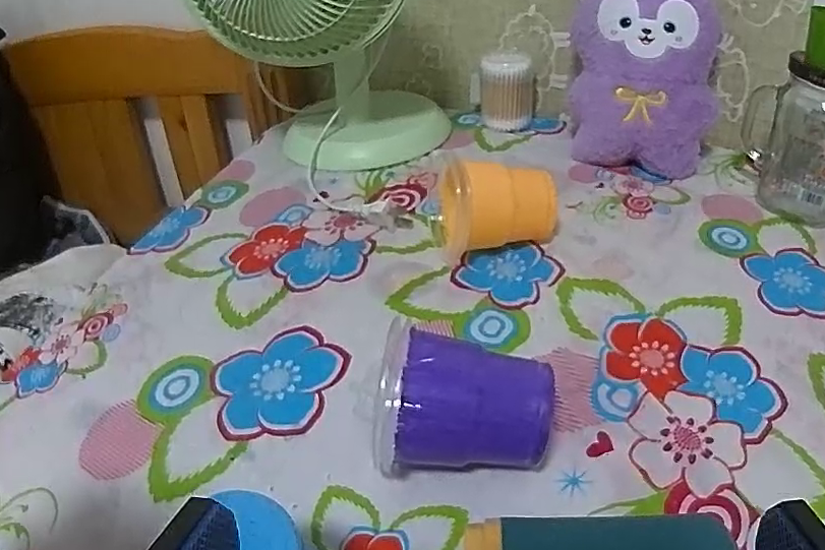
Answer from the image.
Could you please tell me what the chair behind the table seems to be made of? The chair seems to be made of wood.
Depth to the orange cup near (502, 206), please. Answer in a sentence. I'd say 423 mm.
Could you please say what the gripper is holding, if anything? It doesn't seem to be holding anything.
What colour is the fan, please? Light green
